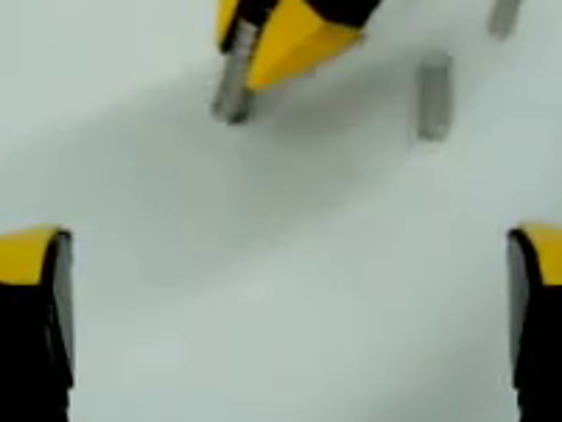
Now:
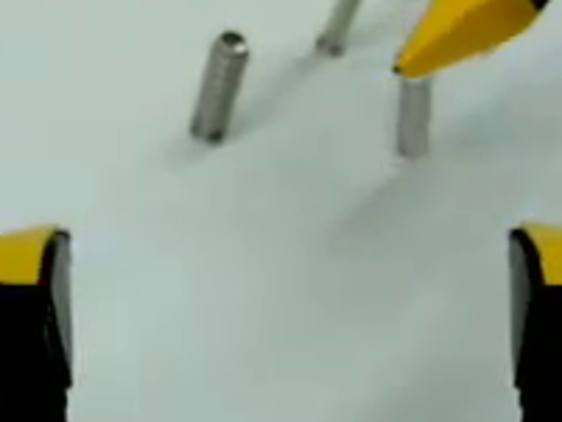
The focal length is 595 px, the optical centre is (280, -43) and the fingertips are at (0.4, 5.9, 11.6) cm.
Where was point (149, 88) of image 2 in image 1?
[160, 75]
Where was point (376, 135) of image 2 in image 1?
[390, 119]
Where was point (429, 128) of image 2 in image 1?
[445, 111]
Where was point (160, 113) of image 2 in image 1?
[169, 100]
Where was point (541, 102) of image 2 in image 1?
[556, 85]
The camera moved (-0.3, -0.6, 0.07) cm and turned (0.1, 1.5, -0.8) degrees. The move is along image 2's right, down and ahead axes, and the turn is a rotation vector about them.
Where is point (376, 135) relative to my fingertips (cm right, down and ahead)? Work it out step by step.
In image 1: (390, 119)
Lens distortion: too large to triangulate
Depth ≈ 27.6 cm
Right of the camera ≈ 4.6 cm
Down from the camera ≈ 8.6 cm
From the fingertips = (right, down, depth) − fingertips = (4.6, 8.6, 27.6) − (0.4, 5.9, 11.6) = (4.2, 2.7, 16.0) cm
Between the fingers? no
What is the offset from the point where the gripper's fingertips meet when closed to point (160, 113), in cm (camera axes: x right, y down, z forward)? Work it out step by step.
In image 1: (169, 100)
Lens distortion: too large to triangulate
Depth ≈ 25.7 cm
Right of the camera ≈ -5.4 cm
Down from the camera ≈ 7.0 cm
From the fingertips = (right, down, depth) − fingertips = (-5.4, 7.0, 25.7) − (0.4, 5.9, 11.6) = (-5.8, 1.1, 14.1) cm
Between the fingers? no
